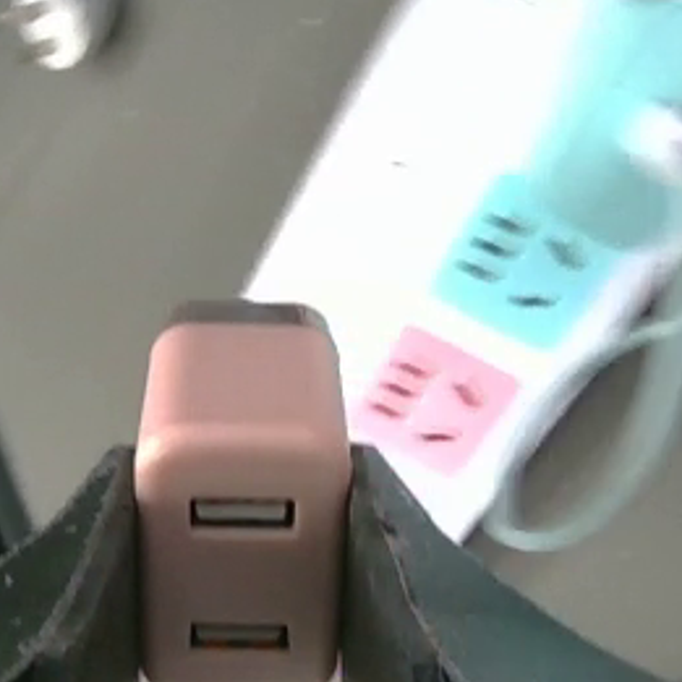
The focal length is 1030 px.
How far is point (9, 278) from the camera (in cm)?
44.5
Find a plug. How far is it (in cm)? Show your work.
Location: (241, 453)
Edge pixels: (137, 499), (346, 499)
Apparent size = 346 - 137 = 209 px
True size ≈ 2.4 cm
Distance = focal length * true size / apparent size = 1030 * 2.4 / 209 = 11.8 cm
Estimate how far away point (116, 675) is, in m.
0.089
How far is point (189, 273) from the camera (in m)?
0.369
